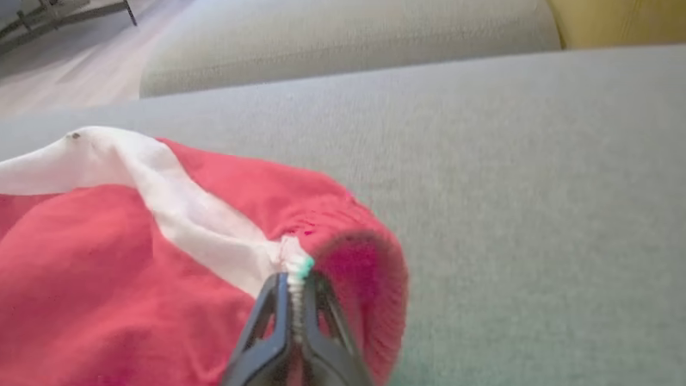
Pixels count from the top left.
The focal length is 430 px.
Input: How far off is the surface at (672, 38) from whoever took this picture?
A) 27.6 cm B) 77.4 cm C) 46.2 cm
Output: C) 46.2 cm
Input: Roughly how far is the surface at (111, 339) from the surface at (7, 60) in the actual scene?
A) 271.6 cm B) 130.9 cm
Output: A) 271.6 cm
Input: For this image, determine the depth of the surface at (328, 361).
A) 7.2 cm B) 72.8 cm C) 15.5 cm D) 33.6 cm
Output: A) 7.2 cm
